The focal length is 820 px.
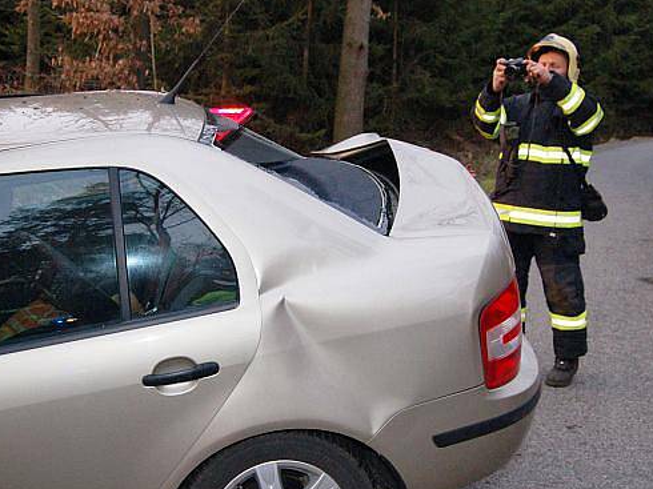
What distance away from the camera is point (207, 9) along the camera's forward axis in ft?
53.2

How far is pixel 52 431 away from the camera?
7.40 ft

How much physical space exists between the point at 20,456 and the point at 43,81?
32.2ft

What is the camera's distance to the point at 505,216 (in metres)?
4.32

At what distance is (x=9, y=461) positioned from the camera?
2252 millimetres

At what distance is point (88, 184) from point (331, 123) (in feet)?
57.1

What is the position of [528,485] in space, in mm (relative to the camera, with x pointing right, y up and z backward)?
(827, -989, -3389)

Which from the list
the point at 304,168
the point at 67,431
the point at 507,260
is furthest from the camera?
the point at 304,168

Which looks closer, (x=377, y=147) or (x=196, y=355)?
(x=196, y=355)

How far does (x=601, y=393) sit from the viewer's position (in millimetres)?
4350

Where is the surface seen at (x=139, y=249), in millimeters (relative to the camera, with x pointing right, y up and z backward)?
(-550, -16, -2397)

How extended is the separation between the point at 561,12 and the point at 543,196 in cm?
3322

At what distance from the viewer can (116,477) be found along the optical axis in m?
2.32

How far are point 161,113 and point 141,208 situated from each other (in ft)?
2.22

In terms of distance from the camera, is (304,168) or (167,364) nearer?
(167,364)

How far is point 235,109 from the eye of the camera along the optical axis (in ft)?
12.7

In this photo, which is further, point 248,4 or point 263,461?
point 248,4

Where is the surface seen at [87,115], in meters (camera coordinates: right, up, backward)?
(-0.85, 0.46, -2.89)

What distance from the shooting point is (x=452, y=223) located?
279cm

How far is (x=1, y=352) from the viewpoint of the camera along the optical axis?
2.28 m

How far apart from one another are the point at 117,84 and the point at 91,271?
28.5ft

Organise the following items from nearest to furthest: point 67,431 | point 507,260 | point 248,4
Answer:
point 67,431 < point 507,260 < point 248,4

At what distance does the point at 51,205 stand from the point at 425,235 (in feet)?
3.84
